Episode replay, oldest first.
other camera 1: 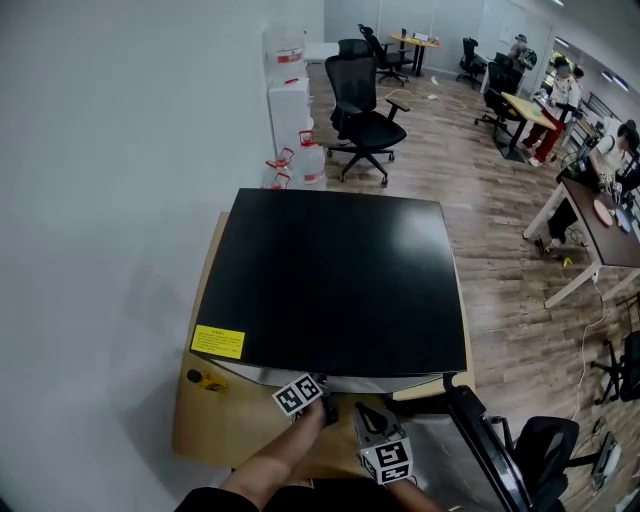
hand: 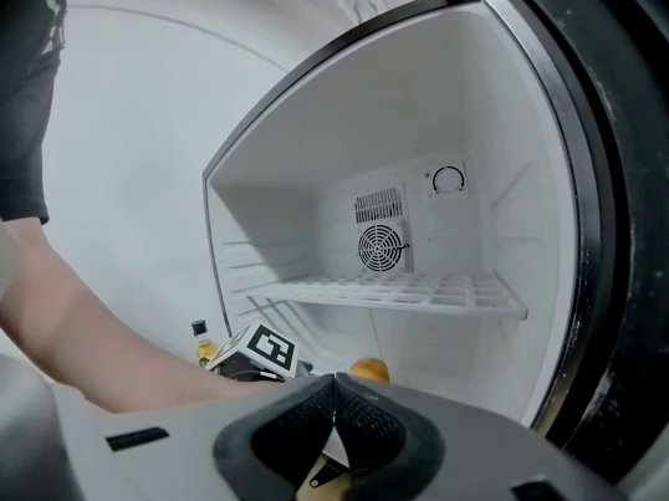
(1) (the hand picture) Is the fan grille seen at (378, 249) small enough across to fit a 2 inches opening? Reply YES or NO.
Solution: NO
